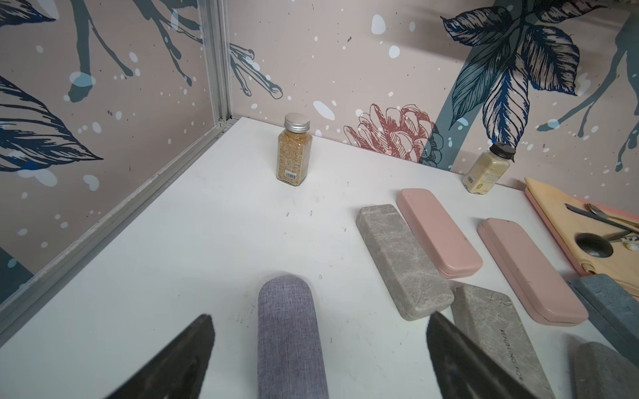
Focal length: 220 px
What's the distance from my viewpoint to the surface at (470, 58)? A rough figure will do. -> Around 48 centimetres.
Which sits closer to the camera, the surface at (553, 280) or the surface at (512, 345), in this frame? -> The surface at (512, 345) is nearer.
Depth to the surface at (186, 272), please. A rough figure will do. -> 28 centimetres.
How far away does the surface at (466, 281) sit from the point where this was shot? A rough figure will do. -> 34 centimetres or so.
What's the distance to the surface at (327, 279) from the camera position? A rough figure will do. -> That's 30 centimetres.
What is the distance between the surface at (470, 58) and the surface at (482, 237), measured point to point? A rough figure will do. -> 35 centimetres or so.
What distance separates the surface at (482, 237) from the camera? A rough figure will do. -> Depth: 41 centimetres.
